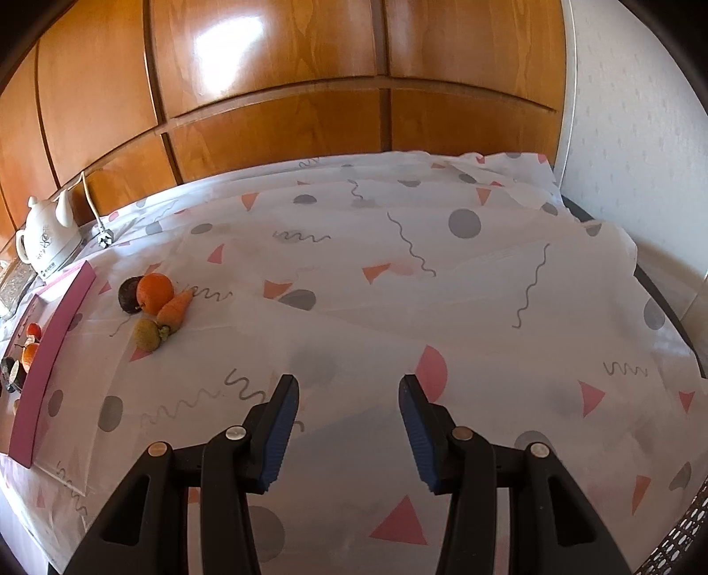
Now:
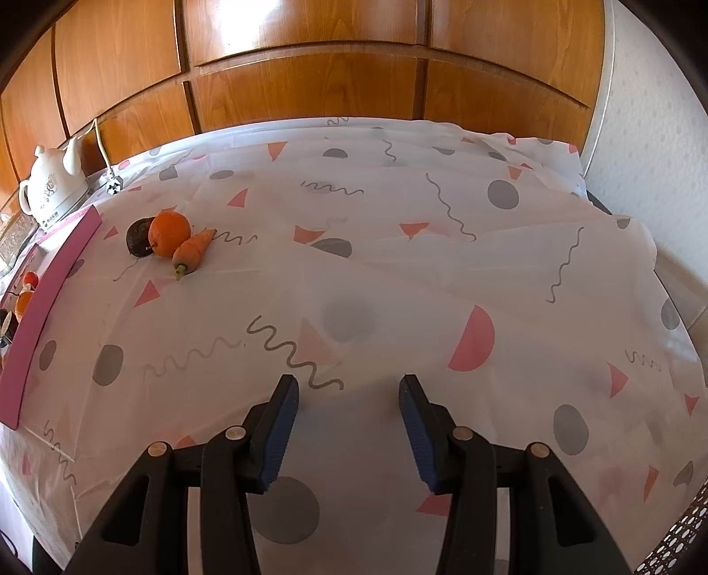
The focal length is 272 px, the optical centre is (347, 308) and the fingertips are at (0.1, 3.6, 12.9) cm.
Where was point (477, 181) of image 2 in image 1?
[438, 214]
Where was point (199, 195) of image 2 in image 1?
[181, 251]
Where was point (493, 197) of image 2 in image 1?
[454, 228]
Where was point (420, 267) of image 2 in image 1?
[378, 311]
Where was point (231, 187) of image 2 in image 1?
[209, 242]
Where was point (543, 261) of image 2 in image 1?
[507, 287]
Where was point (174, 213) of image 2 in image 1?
[157, 274]
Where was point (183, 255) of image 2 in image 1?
[165, 317]
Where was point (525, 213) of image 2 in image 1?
[487, 240]
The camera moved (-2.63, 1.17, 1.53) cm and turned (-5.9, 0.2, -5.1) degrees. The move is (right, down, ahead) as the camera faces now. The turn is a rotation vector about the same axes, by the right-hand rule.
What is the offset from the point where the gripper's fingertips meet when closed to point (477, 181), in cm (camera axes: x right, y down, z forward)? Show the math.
Match in image 1: (438, 214)
Lens distortion: too large to triangulate
Depth by eye ≈ 20.9 cm
Right of the camera ≈ 11.9 cm
Down from the camera ≈ -11.7 cm
From the fingertips = (right, down, depth) − fingertips = (11.9, -11.7, 20.9) − (0.1, 3.6, 12.9) = (11.8, -15.3, 8.0) cm
Between the fingers? no
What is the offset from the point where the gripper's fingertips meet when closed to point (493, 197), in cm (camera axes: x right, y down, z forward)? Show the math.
Match in image 1: (454, 228)
Lens distortion: too large to triangulate
Depth by eye ≈ 20.1 cm
Right of the camera ≈ 12.9 cm
Down from the camera ≈ -9.8 cm
From the fingertips = (right, down, depth) − fingertips = (12.9, -9.8, 20.1) − (0.1, 3.6, 12.9) = (12.8, -13.4, 7.2) cm
Between the fingers? no
